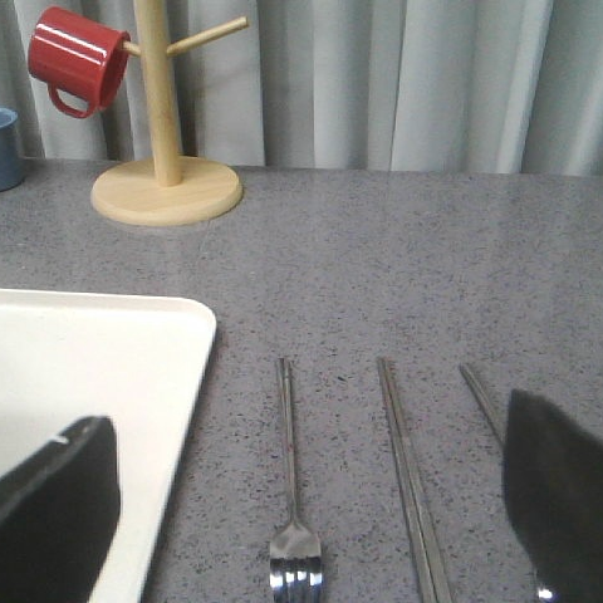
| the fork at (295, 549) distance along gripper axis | 0.136 metres |
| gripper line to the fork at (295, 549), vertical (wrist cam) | Down: 0.150 metres |
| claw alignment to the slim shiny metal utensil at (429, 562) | Right: 0.055 metres; down: 0.155 metres |
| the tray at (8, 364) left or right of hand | Left |
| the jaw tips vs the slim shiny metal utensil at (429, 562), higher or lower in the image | Higher |
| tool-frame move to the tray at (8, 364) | Left: 0.195 metres; down: 0.117 metres; forward: 0.259 metres |
